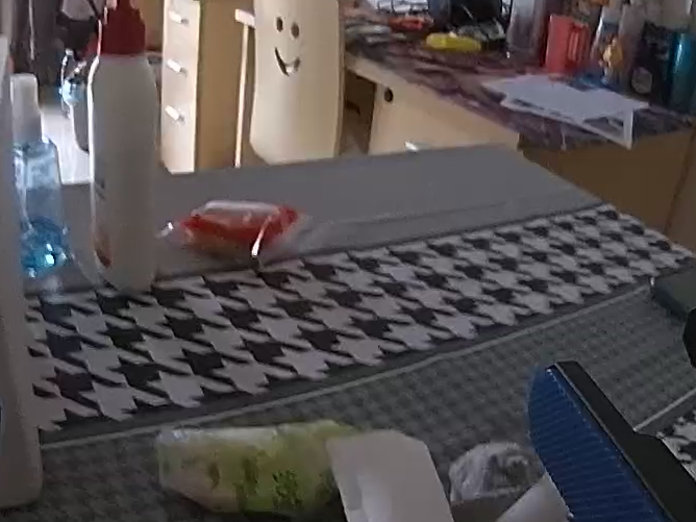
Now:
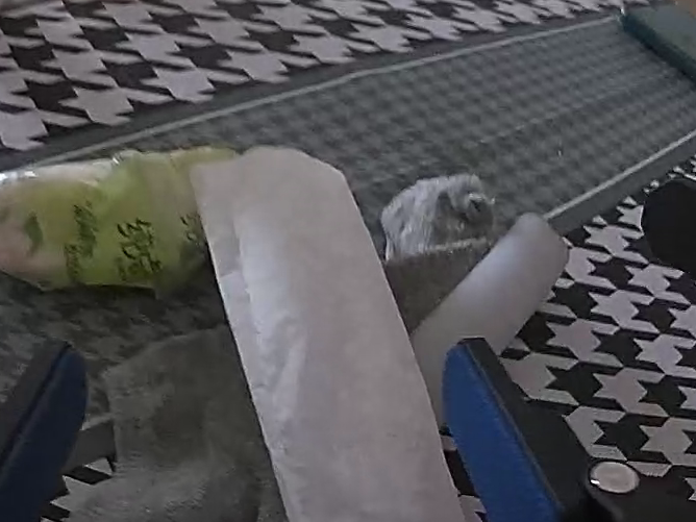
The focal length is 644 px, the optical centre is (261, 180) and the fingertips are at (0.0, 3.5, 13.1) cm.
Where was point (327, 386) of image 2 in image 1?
out of view
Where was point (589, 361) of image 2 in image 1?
out of view
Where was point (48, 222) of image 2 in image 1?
[224, 468]
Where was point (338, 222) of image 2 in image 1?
[424, 479]
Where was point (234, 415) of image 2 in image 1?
out of view
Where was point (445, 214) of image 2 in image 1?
[493, 470]
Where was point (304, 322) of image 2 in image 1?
out of view
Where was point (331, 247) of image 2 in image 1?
[420, 494]
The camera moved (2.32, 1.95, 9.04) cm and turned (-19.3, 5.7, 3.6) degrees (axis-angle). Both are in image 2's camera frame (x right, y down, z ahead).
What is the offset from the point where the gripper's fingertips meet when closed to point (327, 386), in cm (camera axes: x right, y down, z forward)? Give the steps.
Match in image 1: out of view, so can't triangulate
Depth by eye ≈ 11.5 cm
Right of the camera = (x − centre x) × depth / focal length = (327 − 261) × 11.5 / 644 = 1.2 cm
Down from the camera = (y − centre y) × depth / focal length = (386 − 180) × 11.5 / 644 = 3.7 cm
Offset = (right, down, depth) − fingertips = (1.2, 3.7, 11.5) − (0.0, 3.5, 13.1) = (1.2, 0.2, -1.6) cm
Between the fingers? yes
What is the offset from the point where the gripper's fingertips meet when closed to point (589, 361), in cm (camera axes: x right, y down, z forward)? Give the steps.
Match in image 1: out of view, so can't triangulate
Depth by eye ≈ 16.9 cm
Right of the camera ≈ 9.8 cm
Down from the camera ≈ 5.4 cm
Offset = (right, down, depth) − fingertips = (9.8, 5.4, 16.9) − (0.0, 3.5, 13.1) = (9.8, 1.9, 3.8) cm
Between the fingers? no
